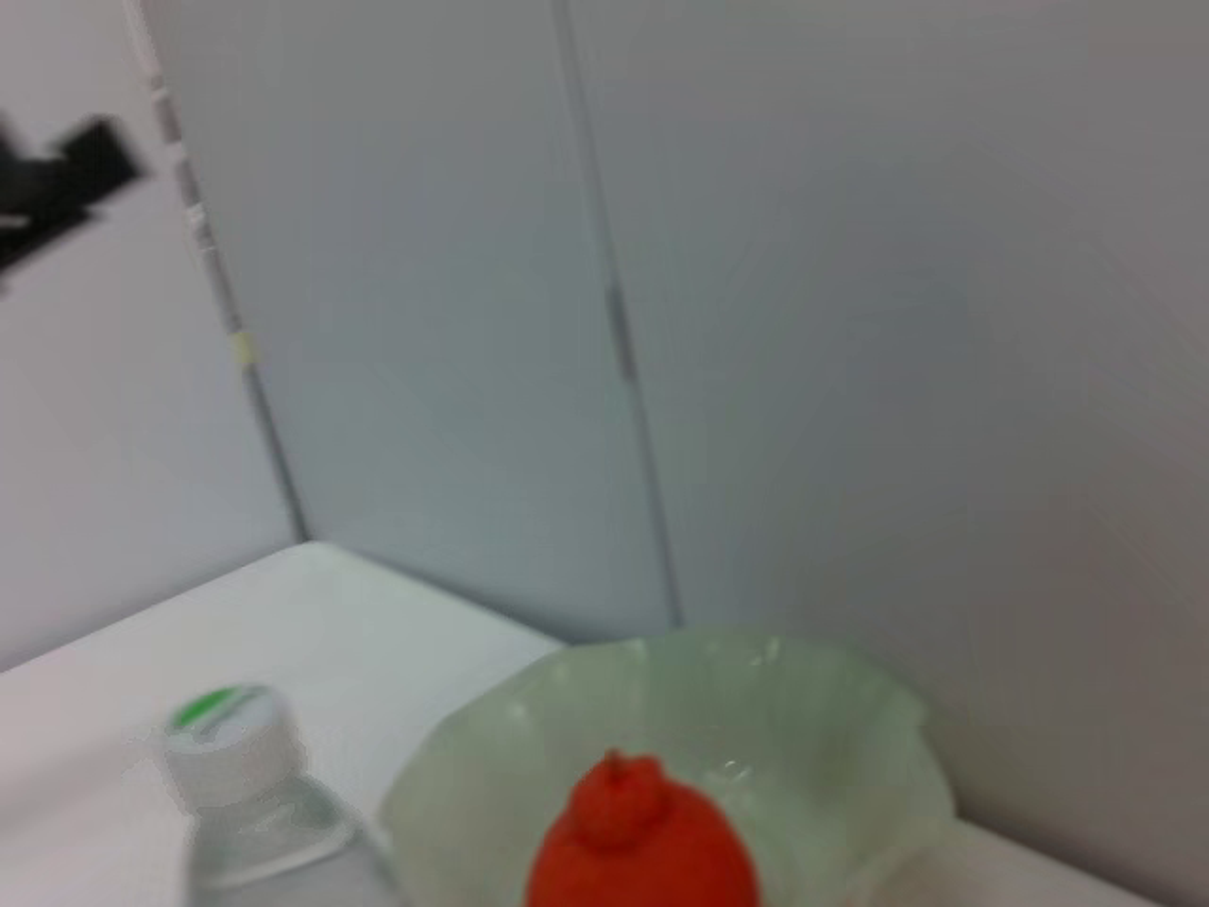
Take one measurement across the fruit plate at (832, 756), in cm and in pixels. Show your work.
Actual span ≈ 21.0 cm
Edges: (405, 769), (937, 769)
Span in the image = 937 − 405 = 532 px
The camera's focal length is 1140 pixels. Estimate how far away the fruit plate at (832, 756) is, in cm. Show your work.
Depth = focal length × actual span / span in the image = 1140 × 21.0 / 532 = 45.0 cm
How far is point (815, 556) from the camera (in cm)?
50.9
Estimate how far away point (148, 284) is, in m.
0.781
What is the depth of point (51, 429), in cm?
75.7
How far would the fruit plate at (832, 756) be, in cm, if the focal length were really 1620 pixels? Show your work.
Depth = focal length × actual span / span in the image = 1620 × 21.0 / 532 = 63.9 cm
